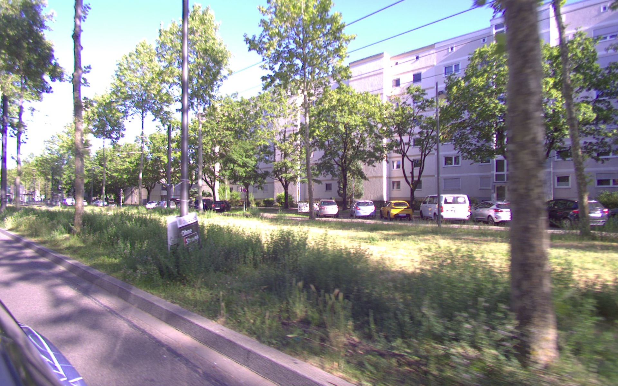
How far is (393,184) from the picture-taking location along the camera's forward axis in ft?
145

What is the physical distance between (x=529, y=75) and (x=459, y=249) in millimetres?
6392

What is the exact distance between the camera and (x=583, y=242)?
8.82m

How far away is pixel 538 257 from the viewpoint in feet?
22.6

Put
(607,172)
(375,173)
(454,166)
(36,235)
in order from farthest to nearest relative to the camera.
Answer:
(375,173)
(454,166)
(607,172)
(36,235)

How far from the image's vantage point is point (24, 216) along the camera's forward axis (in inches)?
611

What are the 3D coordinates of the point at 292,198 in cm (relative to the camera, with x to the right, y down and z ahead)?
(-182, 98, 5008)

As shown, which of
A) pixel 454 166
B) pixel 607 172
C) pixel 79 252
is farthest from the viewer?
pixel 454 166

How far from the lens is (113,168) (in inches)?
3042

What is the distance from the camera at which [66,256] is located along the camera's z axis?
752 cm

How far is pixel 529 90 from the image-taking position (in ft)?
7.72

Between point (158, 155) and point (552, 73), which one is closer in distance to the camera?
point (552, 73)

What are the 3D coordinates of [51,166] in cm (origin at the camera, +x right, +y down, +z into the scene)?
(-4845, -482, 6152)

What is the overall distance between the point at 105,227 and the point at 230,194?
188 ft

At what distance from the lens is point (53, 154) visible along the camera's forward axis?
59736mm

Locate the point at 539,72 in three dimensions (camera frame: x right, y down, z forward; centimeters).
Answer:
(171, -84, 233)

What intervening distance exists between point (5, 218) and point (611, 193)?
44.7 m

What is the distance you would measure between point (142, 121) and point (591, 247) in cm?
3794

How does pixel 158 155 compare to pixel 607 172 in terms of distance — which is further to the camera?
pixel 158 155

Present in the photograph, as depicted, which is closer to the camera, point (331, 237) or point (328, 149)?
point (331, 237)

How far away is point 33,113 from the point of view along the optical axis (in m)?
28.9

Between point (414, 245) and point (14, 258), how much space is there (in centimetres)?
1027

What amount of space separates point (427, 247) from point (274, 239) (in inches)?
175
